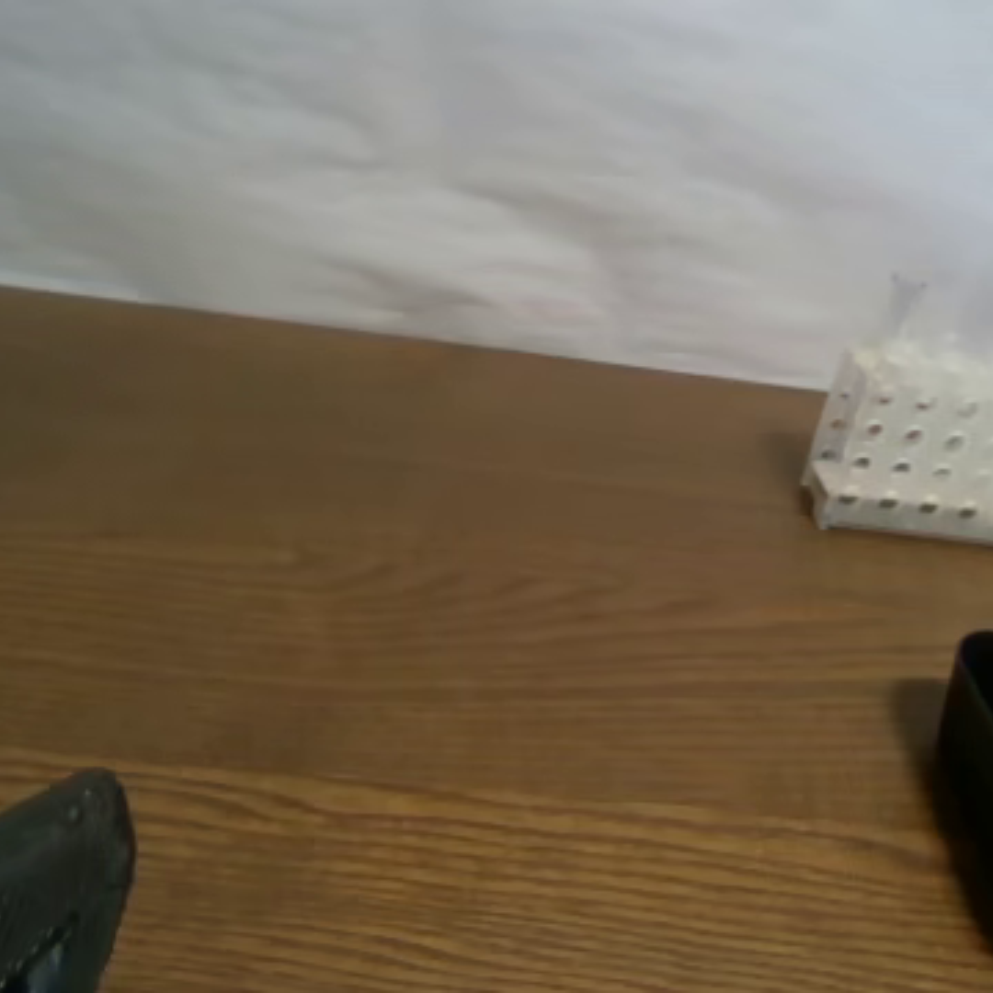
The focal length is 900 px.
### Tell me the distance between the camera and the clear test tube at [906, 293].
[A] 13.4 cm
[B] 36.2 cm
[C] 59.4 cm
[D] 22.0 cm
C

